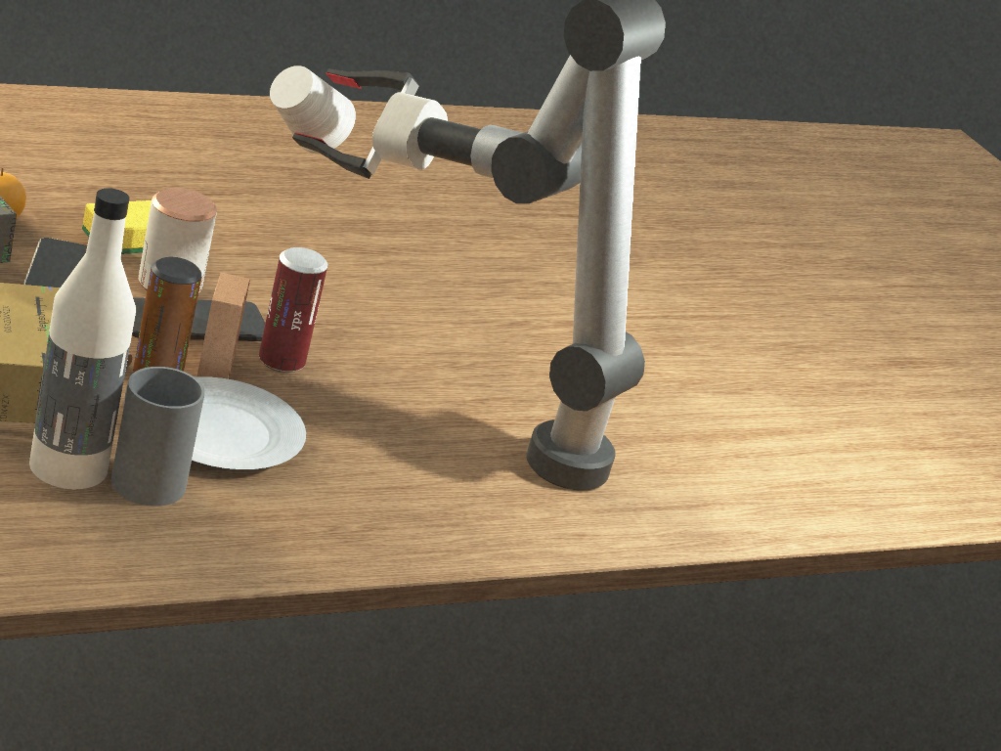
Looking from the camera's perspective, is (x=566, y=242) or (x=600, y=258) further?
(x=566, y=242)

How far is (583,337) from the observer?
211.5 centimetres

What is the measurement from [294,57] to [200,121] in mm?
2416

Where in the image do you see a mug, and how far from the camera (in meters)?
(157,435), 1.924 meters

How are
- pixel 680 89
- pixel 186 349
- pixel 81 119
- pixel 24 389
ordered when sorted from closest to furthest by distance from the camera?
pixel 24 389 < pixel 186 349 < pixel 81 119 < pixel 680 89

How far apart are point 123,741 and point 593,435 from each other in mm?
1022

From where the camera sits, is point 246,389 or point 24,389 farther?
point 246,389

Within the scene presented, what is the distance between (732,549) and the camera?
2152mm

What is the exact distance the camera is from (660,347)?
2507mm

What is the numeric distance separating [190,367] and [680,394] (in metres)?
0.595

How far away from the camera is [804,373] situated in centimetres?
254.3

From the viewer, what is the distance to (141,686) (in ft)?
9.648

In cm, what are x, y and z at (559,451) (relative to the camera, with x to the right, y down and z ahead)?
(6.3, 8.1, 216.9)

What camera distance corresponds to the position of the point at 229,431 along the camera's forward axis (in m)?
2.103

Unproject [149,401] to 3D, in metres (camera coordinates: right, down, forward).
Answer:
(-0.332, 0.024, 1.911)

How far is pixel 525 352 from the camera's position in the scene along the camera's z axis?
7.915 ft

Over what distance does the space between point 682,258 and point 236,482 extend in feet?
3.009

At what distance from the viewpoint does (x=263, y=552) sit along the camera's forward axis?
194.4cm

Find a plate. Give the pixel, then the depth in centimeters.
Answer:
(245, 426), 211.9 centimeters
